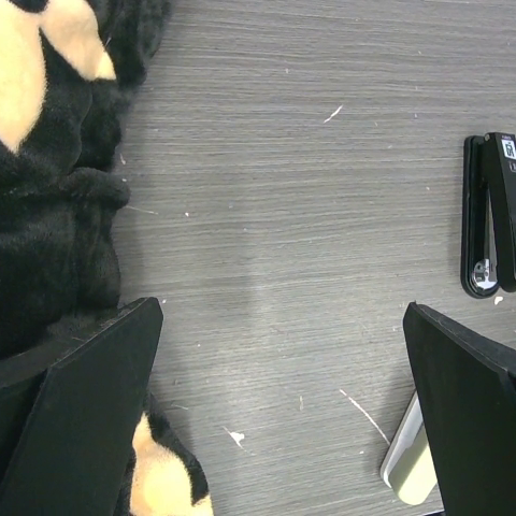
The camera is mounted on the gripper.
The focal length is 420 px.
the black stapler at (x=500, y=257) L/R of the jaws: right
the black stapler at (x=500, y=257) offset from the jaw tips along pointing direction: 6 in
